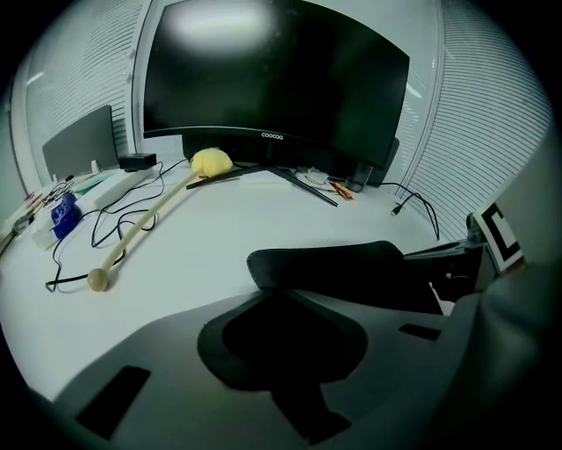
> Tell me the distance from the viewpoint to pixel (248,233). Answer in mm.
About 172 millimetres.
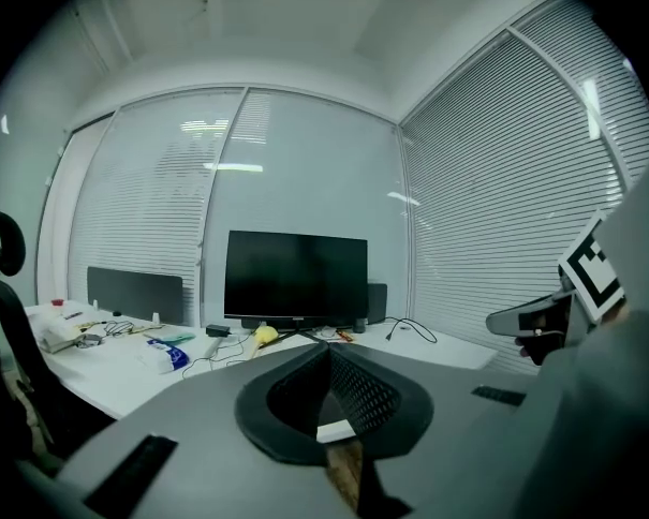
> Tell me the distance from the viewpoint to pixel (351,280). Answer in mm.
About 675 millimetres.
